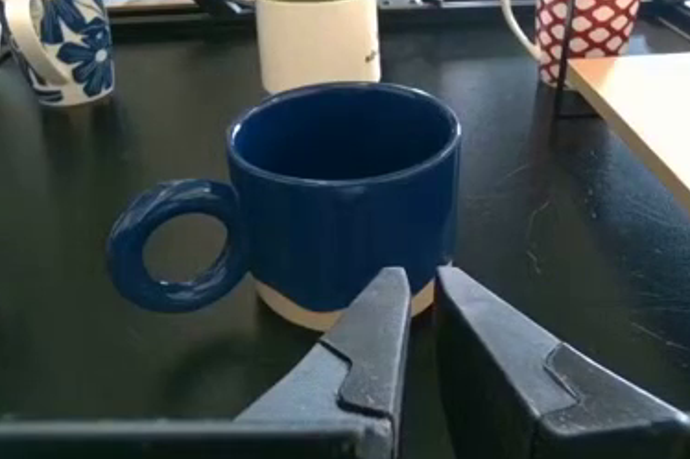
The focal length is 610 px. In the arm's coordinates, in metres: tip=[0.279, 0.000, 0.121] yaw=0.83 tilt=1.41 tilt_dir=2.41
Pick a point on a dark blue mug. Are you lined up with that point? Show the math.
Dark blue mug: pixel (334, 211)
Going straight down, the gripper lands: below the image
Gap right in the image ~ -0.028 m
Gap up in the image ~ 0.124 m
Image right, in the arm's axes = (cos(yaw), sin(yaw)) = (cos(0.83), sin(0.83)) = (0.675, 0.738)
Image up, in the arm's axes = (-sin(yaw), cos(yaw)) = (-0.738, 0.675)
Move = gap right * image right + gap up * image up = -0.028 * (0.675, 0.738) + 0.124 * (-0.738, 0.675) = (-0.110, 0.063) m
Target = tip + move = (0.279, 0.000) + (-0.110, 0.063) = (0.169, 0.063) m
Distance to move = sqrt((-0.110)**2 + 0.063**2) = 0.127 m
Lined up (within 0.02 m)? 0.127 >= 0.02, so no
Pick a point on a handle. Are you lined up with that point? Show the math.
Handle: pixel (179, 198)
Going straight down, the gripper lands: below the image
Gap right in the image ~ -0.093 m
Gap up in the image ~ 0.133 m
Image right, in the arm's axes = (cos(yaw), sin(yaw)) = (cos(0.83), sin(0.83)) = (0.675, 0.738)
Image up, in the arm's axes = (-sin(yaw), cos(yaw)) = (-0.738, 0.675)
Move = gap right * image right + gap up * image up = -0.093 * (0.675, 0.738) + 0.133 * (-0.738, 0.675) = (-0.161, 0.021) m
Target = tip + move = (0.279, 0.000) + (-0.161, 0.021) = (0.118, 0.021) m
Distance to move = sqrt((-0.161)**2 + 0.021**2) = 0.162 m
Lined up (within 0.02 m)? 0.162 >= 0.02, so no
